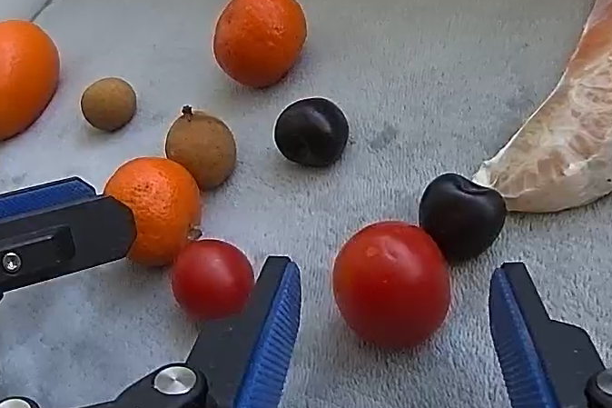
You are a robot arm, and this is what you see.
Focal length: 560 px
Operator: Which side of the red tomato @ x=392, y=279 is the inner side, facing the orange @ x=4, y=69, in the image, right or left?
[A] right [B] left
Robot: B
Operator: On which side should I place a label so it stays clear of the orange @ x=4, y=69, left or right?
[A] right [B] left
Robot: A
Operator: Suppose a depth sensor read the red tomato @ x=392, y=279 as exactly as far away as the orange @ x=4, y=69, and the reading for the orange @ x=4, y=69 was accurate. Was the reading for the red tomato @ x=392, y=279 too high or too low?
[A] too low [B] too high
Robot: B
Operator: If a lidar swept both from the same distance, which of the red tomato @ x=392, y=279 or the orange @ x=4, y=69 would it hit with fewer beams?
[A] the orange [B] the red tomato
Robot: B
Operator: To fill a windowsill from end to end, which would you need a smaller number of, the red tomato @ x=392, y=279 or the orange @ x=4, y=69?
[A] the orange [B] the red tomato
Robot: A
